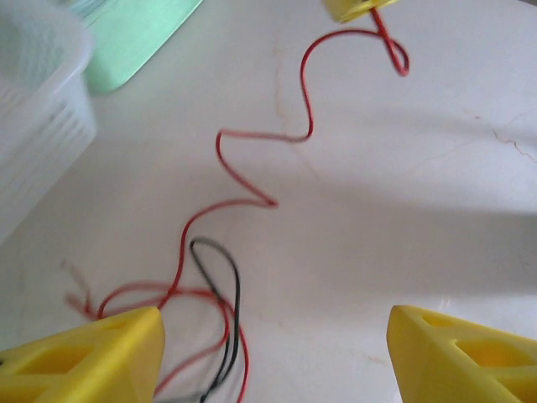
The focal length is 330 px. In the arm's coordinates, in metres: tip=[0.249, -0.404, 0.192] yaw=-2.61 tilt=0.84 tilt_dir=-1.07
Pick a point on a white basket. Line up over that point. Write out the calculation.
White basket: pixel (47, 121)
Going straight down, the gripper lands at: (269, 331)
Offset right in the image ~ -0.143 m
Offset up in the image ~ 0.126 m
Image right, in the arm's axes = (cos(yaw), sin(yaw)) = (cos(-2.61), sin(-2.61)) = (-0.862, -0.507)
Image up, in the arm's axes = (-sin(yaw), cos(yaw)) = (0.507, -0.862)
Move = offset right * image right + offset up * image up = -0.143 * (-0.862, -0.507) + 0.126 * (0.507, -0.862) = (0.187, -0.036) m
New position = tip + move = (0.249, -0.404) + (0.187, -0.036) = (0.436, -0.440) m
Length of the move = sqrt(0.187**2 + (-0.036)**2) = 0.190 m
Lined up before moving (within 0.02 m)? 0.190 >= 0.02, so no
